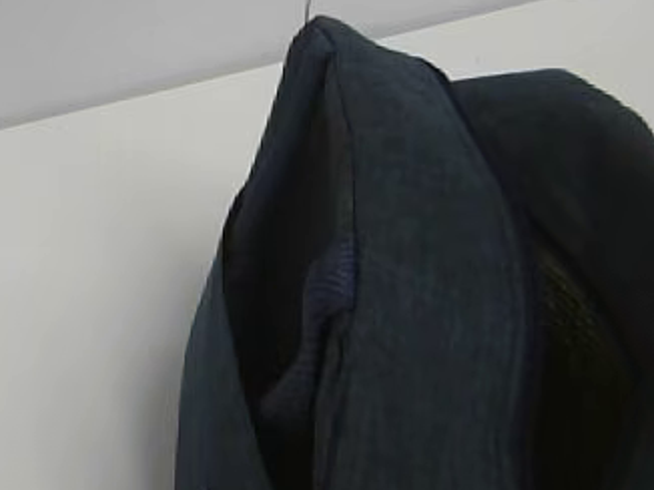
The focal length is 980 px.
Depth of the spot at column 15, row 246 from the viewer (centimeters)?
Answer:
46.4 centimetres
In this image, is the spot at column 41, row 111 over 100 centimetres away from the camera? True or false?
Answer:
False
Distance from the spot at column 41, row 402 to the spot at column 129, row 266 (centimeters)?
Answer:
8.7 centimetres
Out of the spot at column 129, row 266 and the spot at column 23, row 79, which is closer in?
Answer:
The spot at column 129, row 266
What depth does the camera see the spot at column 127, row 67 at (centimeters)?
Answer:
60.2 centimetres
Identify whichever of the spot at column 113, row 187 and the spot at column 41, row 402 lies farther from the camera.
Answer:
The spot at column 113, row 187
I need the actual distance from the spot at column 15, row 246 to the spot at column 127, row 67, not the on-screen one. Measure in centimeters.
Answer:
18.0 centimetres
